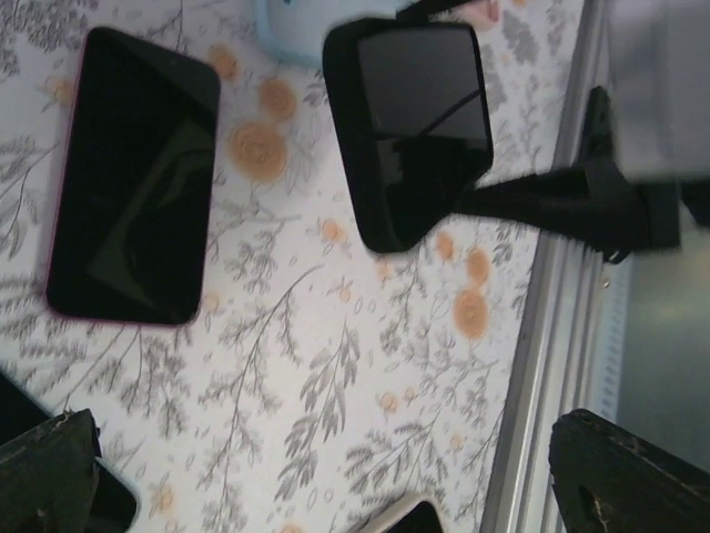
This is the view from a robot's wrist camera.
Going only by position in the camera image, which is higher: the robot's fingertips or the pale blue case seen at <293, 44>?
The pale blue case seen at <293, 44>

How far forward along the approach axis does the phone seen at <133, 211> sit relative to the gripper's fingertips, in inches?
6 in

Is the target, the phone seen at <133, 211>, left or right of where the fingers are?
Left

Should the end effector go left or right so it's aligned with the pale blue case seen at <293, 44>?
Left

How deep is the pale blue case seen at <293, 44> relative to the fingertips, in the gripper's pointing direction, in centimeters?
27 cm

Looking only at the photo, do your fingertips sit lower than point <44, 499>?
No

